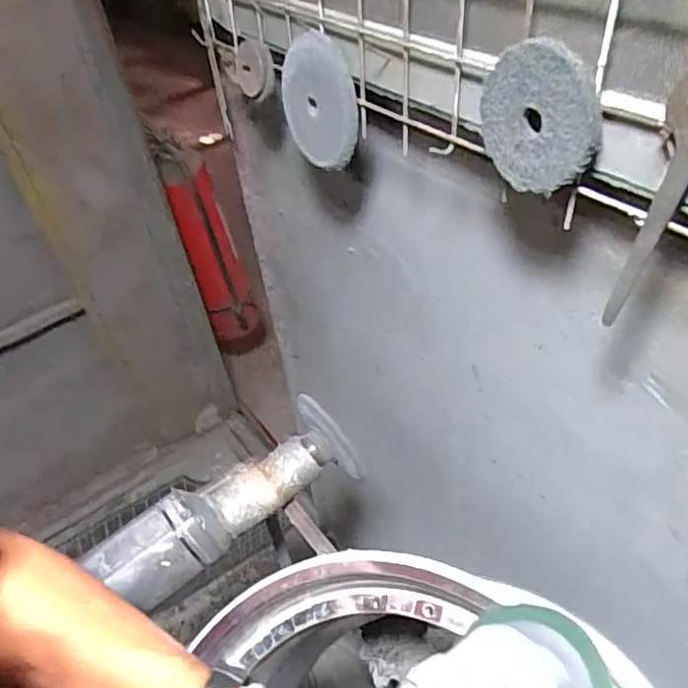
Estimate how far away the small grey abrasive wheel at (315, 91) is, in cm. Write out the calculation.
Endpoints: (308, 30), (332, 171)
True span ≈ 13.4 cm
Span in pixels = sqrt((332 - 308)^2 + (171 - 30)^2) = 143 px
Focal length ≈ 590 px
Distance = focal length * true span / span in pixels = 590 * 13.4 / 143 = 55.3 cm
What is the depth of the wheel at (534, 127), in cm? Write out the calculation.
Endpoints: (544, 36), (544, 197)
True span ≈ 10.2 cm
Span in pixels = 197 - 36 = 161 px
Distance = focal length * true span / span in pixels = 590 * 10.2 / 161 = 37.4 cm
